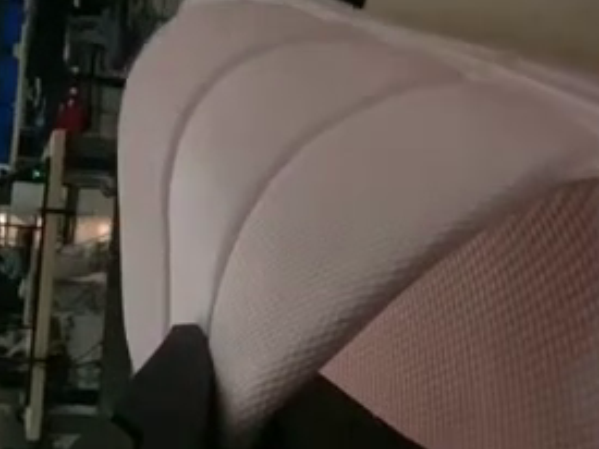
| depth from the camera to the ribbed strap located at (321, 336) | 85 mm. |
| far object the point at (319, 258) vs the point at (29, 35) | The point at (29, 35). |
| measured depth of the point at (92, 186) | 2965 mm. |
